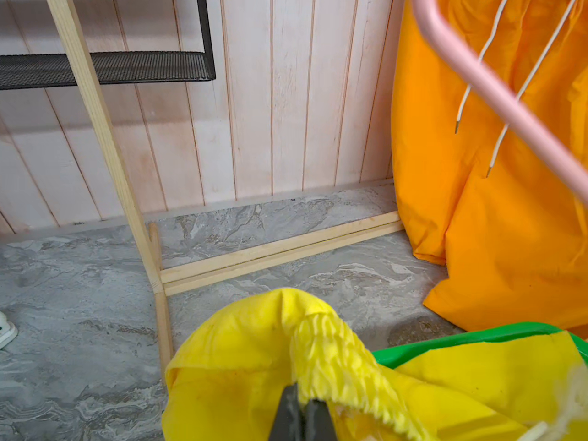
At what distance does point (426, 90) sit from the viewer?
0.475 m

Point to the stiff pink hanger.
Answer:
(536, 132)

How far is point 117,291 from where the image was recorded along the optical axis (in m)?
0.445

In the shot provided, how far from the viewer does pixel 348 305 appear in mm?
442

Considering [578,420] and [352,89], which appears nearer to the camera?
[578,420]

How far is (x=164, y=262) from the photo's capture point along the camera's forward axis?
0.489 meters

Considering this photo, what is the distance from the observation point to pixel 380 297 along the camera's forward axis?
0.454m

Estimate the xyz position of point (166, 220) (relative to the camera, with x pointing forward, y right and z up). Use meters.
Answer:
(0.557, -0.228, 0.000)

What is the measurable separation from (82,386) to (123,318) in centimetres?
8.2

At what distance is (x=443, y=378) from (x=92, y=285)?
463 millimetres

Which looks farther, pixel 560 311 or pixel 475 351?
pixel 560 311

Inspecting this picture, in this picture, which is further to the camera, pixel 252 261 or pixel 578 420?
pixel 252 261

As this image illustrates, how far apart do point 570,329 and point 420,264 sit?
8.01 inches

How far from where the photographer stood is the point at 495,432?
233 mm

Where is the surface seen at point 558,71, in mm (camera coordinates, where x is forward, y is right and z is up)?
(370, 325, 172)

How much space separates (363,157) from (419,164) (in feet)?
0.613

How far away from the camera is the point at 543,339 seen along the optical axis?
29.9 centimetres

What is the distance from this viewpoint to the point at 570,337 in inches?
11.96
